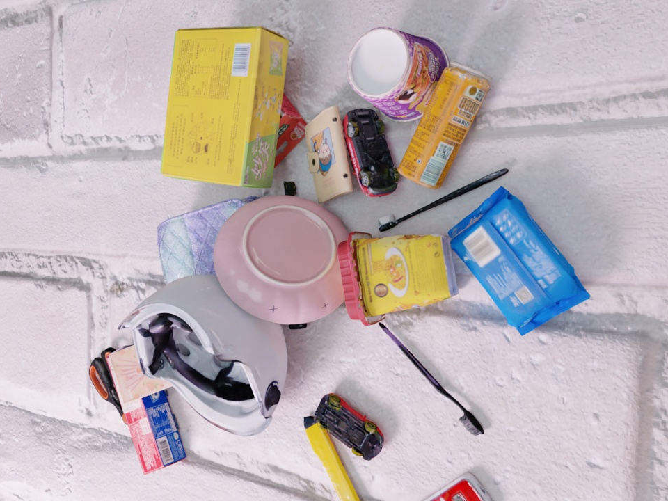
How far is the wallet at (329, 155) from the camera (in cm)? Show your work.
Endpoints: (319, 113), (335, 197)
True size ≈ 11.6 cm
Size in the image = √((335 − 319)² + (197 − 113)²) = 86 px
Focal length ≈ 640 px
Distance from the camera = focal length × true size ÷ size in the image = 640 × 11.6 ÷ 86 = 86.3 cm
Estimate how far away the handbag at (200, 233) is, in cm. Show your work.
Endpoints: (165, 282), (256, 196)
True size ≈ 18.7 cm
Size in the image = √((256 − 165)² + (282 − 196)²) = 125 px
Distance from the camera = focal length × true size ÷ size in the image = 640 × 18.7 ÷ 125 = 95.7 cm
